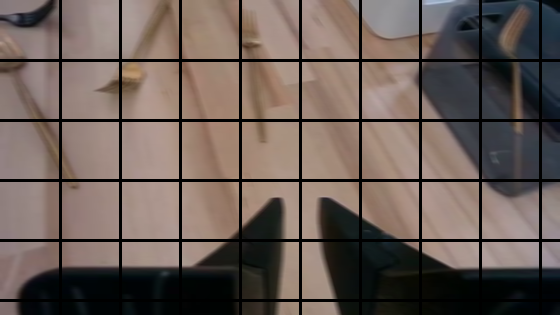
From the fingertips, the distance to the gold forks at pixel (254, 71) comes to 0.25 m.
